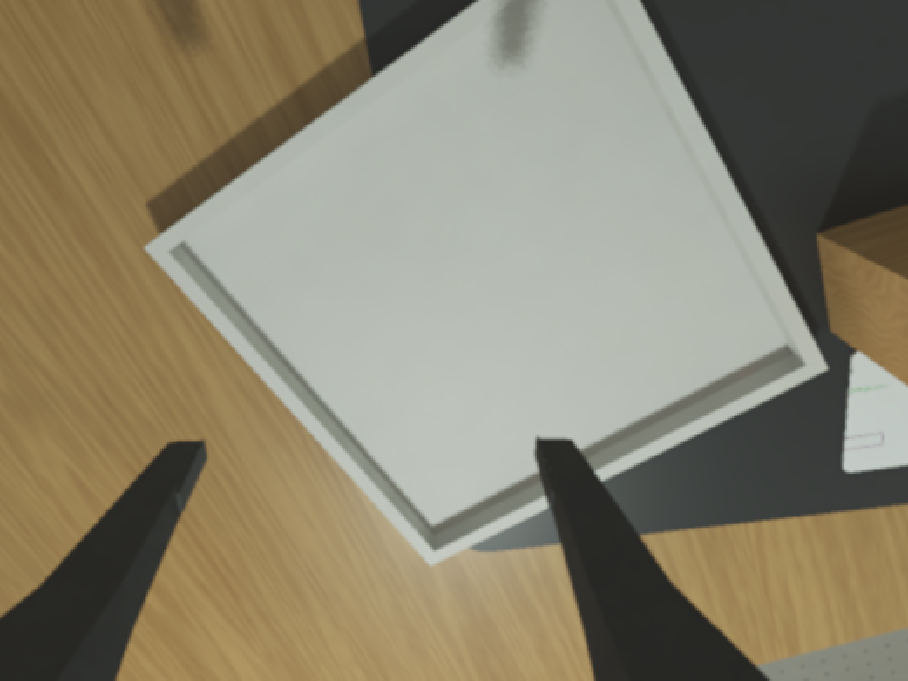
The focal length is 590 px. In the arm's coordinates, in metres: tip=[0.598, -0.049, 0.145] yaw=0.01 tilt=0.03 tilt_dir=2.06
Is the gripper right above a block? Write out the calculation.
Block: at (901, 291)
Where the gripper would land: (388, 299)
Error right in the picture ≈ 0.143 m
Error up in the picture ≈ 0.018 m
Picture right, in the arm's axes = (cos(yaw), sin(yaw)) = (cos(0.01), sin(0.01)) = (1.000, 0.010)
Picture up, in the arm's axes = (-sin(yaw), cos(yaw)) = (-0.010, 1.000)
Move = error right · picture right + error up · picture up = 0.143 · (1.000, 0.010) + 0.018 · (-0.010, 1.000) = (0.143, 0.019) m
Goal = tip + move = (0.598, -0.049) + (0.143, 0.019) = (0.741, -0.030) m
Length of the move = √(0.143² + 0.019²) = 0.144 m
Lined up (within 0.02 m)? 0.144 ≥ 0.02, so no
